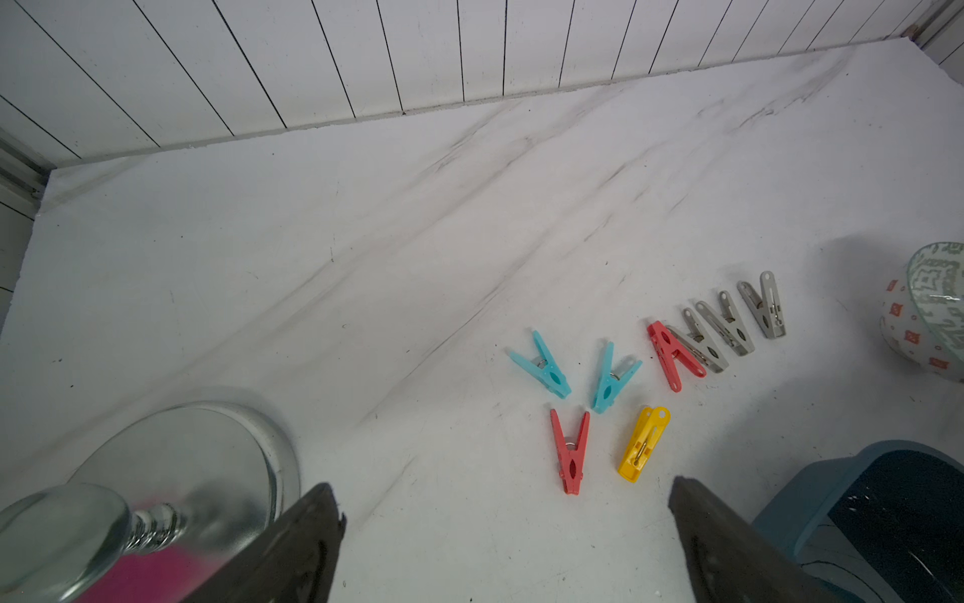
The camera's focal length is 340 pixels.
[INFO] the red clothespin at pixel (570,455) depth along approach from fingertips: 11 cm
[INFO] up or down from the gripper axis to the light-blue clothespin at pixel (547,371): down
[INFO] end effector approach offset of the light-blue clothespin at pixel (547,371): 15 cm
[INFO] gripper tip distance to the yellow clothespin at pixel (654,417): 19 cm
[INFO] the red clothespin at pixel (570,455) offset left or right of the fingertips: right 5 cm
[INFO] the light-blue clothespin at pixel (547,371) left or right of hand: right
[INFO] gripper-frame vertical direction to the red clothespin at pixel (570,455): down
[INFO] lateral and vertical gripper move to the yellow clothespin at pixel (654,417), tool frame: right 11 cm / down 9 cm
